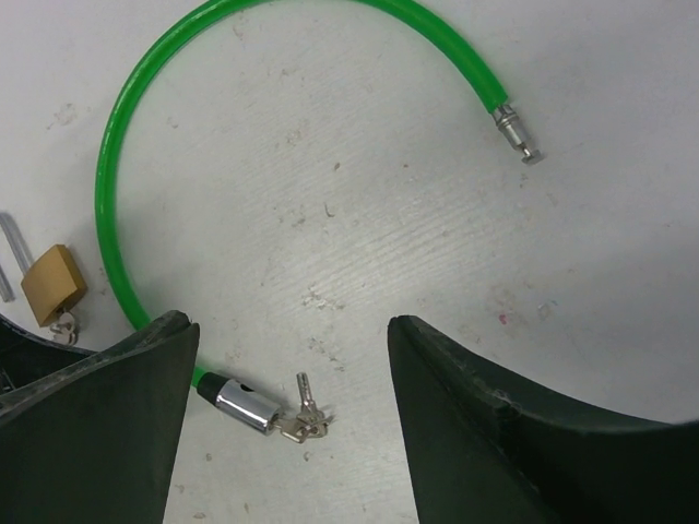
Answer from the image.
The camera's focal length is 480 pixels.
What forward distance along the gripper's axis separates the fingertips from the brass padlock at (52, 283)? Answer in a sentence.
Only counting the approach direction, the brass padlock at (52, 283) is forward of the fingertip plane by 0.151 m.
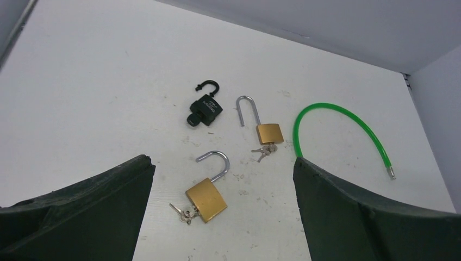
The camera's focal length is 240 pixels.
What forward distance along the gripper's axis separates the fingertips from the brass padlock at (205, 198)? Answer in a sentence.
Only counting the approach direction, the brass padlock at (205, 198) is forward of the fingertip plane by 0.097 m.
